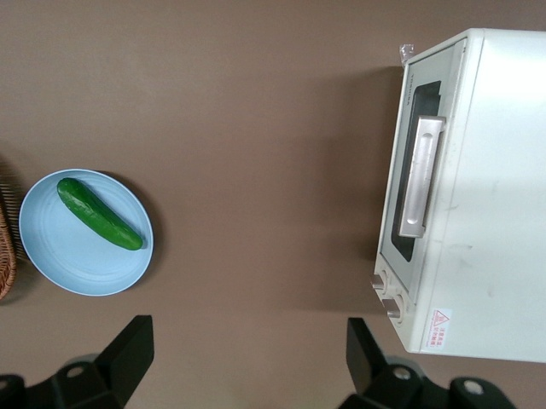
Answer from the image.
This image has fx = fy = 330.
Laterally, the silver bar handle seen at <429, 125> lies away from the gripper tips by 6.6 inches right.
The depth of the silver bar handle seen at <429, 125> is 13.4 inches.
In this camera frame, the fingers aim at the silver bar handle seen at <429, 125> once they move up.
